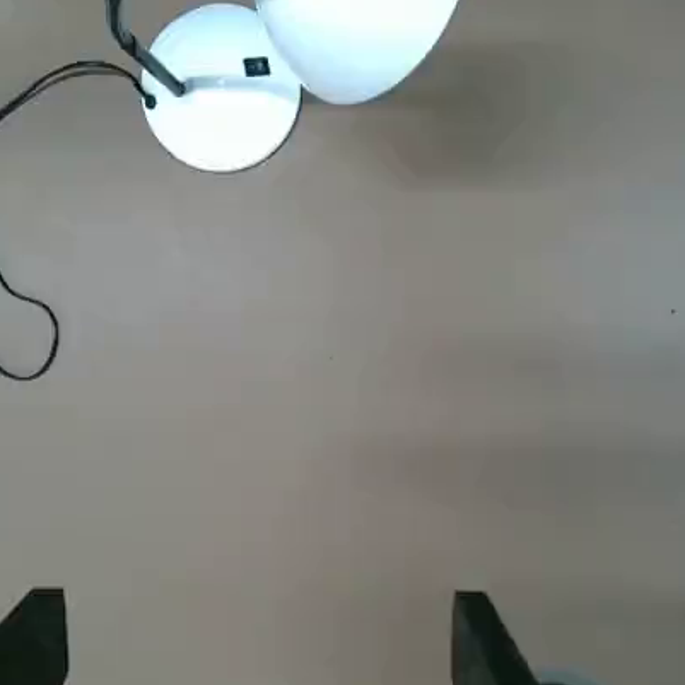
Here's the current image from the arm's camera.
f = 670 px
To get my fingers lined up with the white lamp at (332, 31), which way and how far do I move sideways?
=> right: 21 mm
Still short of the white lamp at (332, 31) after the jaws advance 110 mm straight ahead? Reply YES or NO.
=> YES
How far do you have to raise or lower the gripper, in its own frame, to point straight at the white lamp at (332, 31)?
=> up: 193 mm
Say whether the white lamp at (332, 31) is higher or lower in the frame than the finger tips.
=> higher
